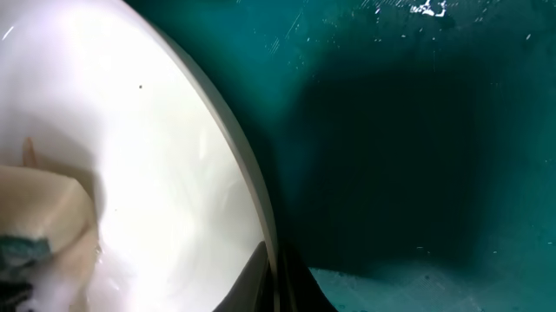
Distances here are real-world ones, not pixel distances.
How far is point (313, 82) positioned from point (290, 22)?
1.8 cm

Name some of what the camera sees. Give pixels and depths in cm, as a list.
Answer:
- tray floor [400,130]: 7.5 cm

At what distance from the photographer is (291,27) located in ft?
0.258

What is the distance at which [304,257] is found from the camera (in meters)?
0.095

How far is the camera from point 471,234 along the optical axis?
7.5 cm

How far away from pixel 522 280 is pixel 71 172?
0.540 ft

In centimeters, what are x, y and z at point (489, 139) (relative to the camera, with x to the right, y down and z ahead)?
(5.2, -0.4, 6.8)

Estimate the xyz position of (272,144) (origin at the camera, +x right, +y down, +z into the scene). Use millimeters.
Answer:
(-1, -3, 89)

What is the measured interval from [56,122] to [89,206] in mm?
38

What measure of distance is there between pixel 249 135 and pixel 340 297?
0.062 metres

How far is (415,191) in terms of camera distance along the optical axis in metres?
0.078

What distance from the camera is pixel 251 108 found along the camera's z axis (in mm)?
89

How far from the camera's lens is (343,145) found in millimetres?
81

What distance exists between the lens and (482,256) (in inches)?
2.98

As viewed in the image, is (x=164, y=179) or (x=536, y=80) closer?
(x=536, y=80)

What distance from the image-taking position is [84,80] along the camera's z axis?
10.6 cm

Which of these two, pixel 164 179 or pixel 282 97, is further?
pixel 164 179

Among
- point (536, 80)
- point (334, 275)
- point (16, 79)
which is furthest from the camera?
point (16, 79)
